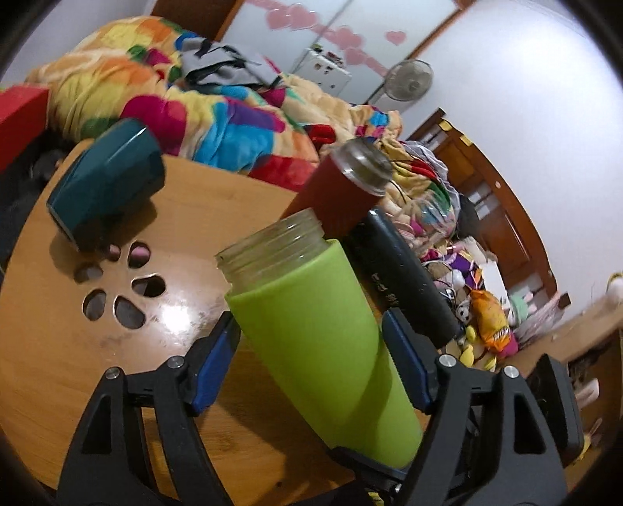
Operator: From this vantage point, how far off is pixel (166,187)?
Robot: Around 20.2 cm
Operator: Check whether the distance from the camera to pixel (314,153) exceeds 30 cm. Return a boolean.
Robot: True
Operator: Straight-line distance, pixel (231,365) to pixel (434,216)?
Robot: Around 83.0 cm
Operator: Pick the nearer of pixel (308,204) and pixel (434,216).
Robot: Pixel (308,204)
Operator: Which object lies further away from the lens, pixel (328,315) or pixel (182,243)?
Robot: Pixel (182,243)
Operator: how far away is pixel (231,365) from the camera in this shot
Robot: Around 15.2 cm
